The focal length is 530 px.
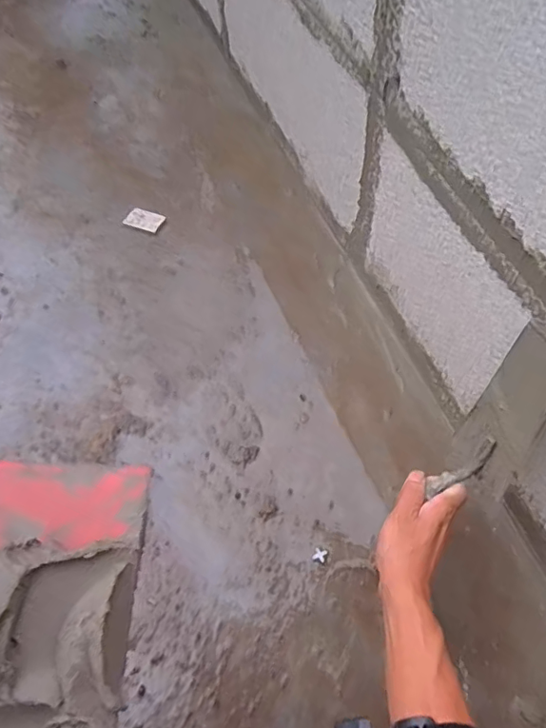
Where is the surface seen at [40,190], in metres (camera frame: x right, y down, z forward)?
(-0.459, -0.343, 1.148)

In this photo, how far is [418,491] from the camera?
51.9 centimetres

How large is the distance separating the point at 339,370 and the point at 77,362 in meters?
0.41

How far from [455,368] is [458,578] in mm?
274

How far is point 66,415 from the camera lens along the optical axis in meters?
0.82

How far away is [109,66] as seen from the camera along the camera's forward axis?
4.500 feet

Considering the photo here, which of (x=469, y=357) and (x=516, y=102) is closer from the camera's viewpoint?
(x=516, y=102)

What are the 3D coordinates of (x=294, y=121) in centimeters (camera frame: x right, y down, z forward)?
(4.2, -42.1, 95.4)

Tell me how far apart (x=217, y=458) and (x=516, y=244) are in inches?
18.66

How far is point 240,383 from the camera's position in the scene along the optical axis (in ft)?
2.65

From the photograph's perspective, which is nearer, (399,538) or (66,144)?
(399,538)

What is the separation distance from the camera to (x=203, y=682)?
0.61 meters

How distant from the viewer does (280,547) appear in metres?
0.68

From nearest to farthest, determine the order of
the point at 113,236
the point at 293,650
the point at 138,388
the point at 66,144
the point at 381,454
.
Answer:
the point at 293,650 → the point at 381,454 → the point at 138,388 → the point at 113,236 → the point at 66,144

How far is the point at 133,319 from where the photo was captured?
904 millimetres

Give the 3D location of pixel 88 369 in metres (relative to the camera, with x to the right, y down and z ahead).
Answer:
(-0.279, 0.012, 0.860)

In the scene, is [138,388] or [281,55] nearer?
[138,388]

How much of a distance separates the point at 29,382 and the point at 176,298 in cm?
25.4

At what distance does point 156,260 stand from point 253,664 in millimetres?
658

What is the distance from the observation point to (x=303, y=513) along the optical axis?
0.69m

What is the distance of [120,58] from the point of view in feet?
4.52

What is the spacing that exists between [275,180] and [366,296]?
1.036 feet

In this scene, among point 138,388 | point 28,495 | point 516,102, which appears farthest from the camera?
point 138,388
